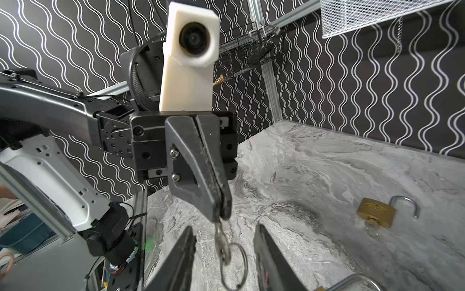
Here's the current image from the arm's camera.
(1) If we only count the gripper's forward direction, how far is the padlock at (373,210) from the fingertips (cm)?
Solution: 15.7
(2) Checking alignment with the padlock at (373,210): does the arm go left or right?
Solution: right
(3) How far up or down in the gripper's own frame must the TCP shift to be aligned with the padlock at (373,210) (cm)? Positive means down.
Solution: 16.3
